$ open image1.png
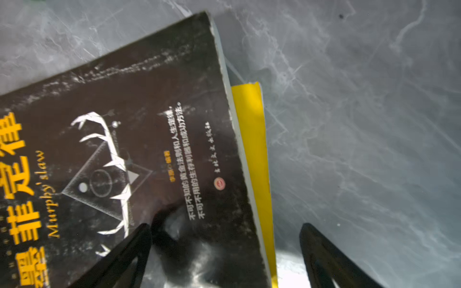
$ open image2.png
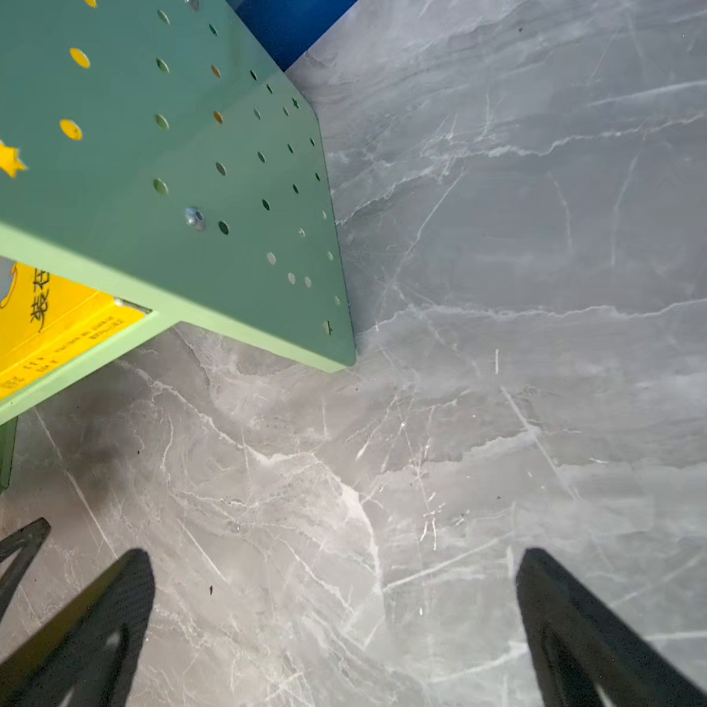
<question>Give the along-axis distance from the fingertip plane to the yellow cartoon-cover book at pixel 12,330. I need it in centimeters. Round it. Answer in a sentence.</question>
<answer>The along-axis distance from the fingertips to the yellow cartoon-cover book at pixel 12,330 works out to 10 centimetres.</answer>
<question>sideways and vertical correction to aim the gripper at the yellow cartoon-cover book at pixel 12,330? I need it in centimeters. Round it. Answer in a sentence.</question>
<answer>For the TCP to aim directly at the yellow cartoon-cover book at pixel 12,330, the required in-plane correction is 14 centimetres left and 1 centimetre up.</answer>
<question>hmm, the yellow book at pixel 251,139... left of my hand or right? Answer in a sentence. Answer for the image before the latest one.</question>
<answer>For alignment with the yellow book at pixel 251,139, the direction of travel is right.</answer>
